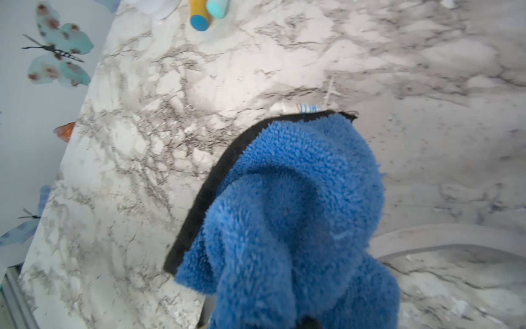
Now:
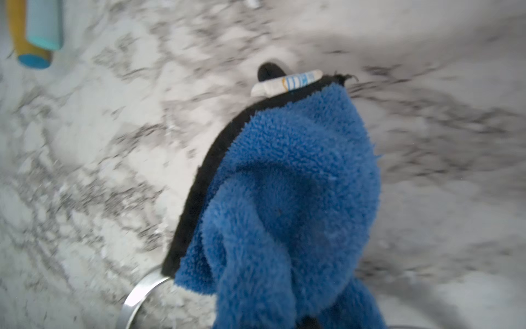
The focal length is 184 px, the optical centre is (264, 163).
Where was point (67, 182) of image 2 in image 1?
[196, 123]
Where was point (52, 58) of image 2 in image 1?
[210, 24]
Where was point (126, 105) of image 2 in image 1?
[283, 69]
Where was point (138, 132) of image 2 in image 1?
[292, 92]
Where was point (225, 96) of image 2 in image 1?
[402, 73]
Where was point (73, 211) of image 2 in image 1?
[195, 149]
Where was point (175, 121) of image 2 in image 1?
[337, 87]
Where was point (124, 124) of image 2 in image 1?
[277, 84]
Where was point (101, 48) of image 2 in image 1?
[267, 22]
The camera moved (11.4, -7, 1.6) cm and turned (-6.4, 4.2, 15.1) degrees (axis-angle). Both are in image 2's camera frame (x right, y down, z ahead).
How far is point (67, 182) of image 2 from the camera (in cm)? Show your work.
In image 1: (196, 123)
Lens distortion: small
With the camera's turn undone = (196, 123) rotated by (6.4, -4.2, -15.1) degrees = (167, 122)
Parallax in x = 167 − 67 = 100 px
Pixels from centre = 167 − 264 = -97 px
Depth = (focal length × move right − pixels from centre × move ahead) ÷ parallax = (184 × 11.4 − (-97) × 1.6) ÷ 100 = (2097.6 − (-155.2)) ÷ 100 = 2252.8 ÷ 100 = 22.5 cm
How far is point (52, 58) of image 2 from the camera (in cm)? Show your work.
In image 1: (210, 24)
Lens distortion: small, but non-square pixels can throw off triangulation
Depth by eye ≈ 22.8 cm
